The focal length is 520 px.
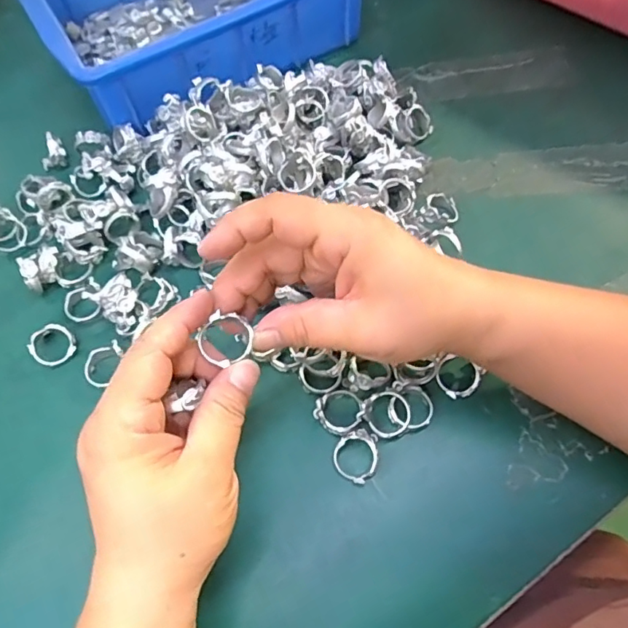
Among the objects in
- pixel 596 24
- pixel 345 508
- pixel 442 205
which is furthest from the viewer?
pixel 596 24

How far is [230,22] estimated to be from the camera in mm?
374

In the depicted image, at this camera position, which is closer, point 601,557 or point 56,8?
point 601,557

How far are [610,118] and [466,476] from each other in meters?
0.30

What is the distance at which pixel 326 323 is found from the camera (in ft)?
0.77

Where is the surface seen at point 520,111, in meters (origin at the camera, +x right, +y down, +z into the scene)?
(0.161, -0.158, 0.406)

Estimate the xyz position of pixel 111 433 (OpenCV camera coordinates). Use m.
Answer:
(-0.079, 0.047, 0.204)

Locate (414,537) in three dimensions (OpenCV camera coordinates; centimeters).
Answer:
(5.3, 11.8, 27.5)

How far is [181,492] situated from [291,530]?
0.318ft

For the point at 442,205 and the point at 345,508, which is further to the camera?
the point at 442,205

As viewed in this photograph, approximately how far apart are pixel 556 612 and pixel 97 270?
0.34m

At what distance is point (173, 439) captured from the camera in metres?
0.22

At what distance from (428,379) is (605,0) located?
1.123ft

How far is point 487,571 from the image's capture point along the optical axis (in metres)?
0.27

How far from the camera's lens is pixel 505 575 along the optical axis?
26.6 cm

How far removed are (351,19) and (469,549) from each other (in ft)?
1.30

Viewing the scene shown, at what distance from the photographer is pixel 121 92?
0.37 metres

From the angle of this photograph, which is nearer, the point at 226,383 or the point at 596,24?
the point at 226,383

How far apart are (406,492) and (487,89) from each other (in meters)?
0.32

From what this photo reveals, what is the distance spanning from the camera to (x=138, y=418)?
20.8 centimetres

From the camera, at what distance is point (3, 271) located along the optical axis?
364 mm

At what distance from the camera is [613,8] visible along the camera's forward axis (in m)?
0.41

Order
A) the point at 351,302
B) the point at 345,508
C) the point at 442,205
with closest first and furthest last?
the point at 351,302
the point at 345,508
the point at 442,205
